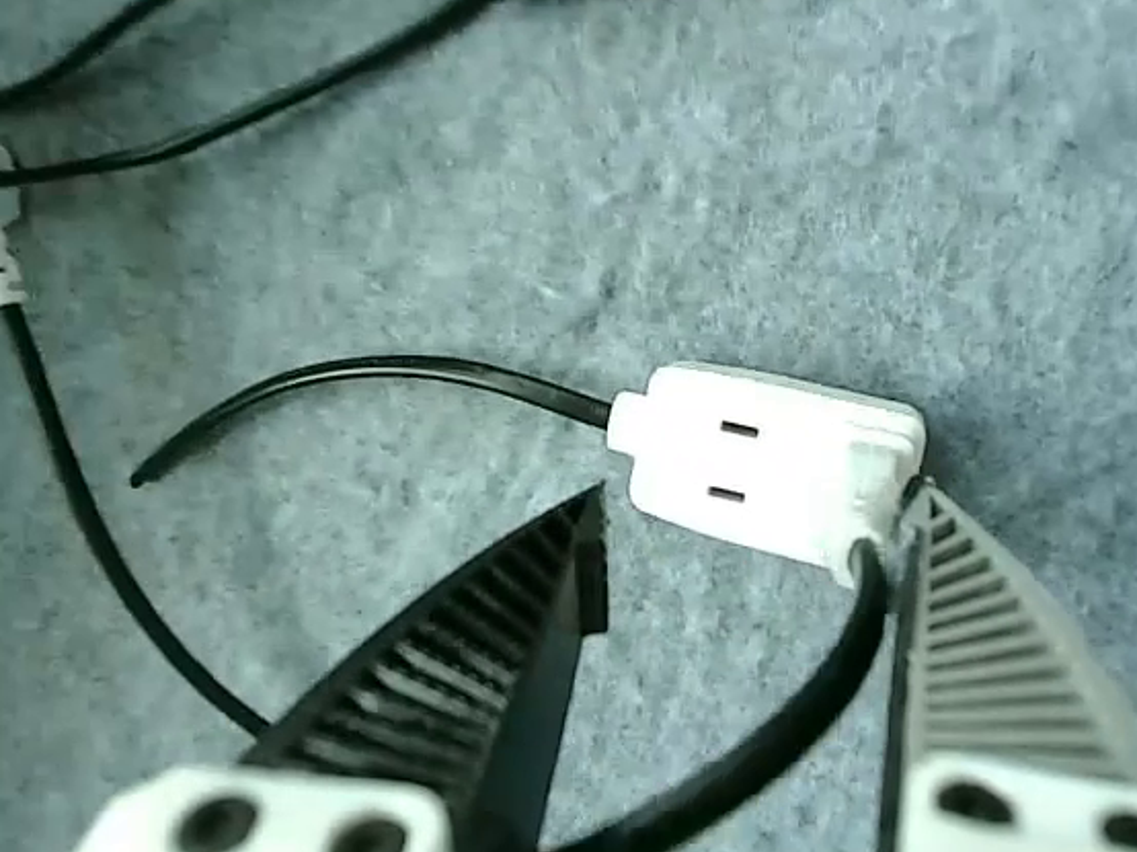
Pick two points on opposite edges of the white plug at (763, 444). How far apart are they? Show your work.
Real span ≈ 3.1 cm
Endpoints: (729, 541), (787, 378)
Apparent span = √((787 − 729)² + (541 − 378)²) = 173 px
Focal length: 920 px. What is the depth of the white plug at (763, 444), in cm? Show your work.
Depth = focal length × real span / apparent span = 920 × 3.1 / 173 = 16.5 cm
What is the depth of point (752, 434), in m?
0.163
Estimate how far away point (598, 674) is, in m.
0.194
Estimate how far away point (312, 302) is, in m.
0.203
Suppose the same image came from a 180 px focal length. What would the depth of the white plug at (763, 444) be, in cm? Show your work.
Depth = focal length × real span / apparent span = 180 × 3.1 / 173 = 3.2 cm
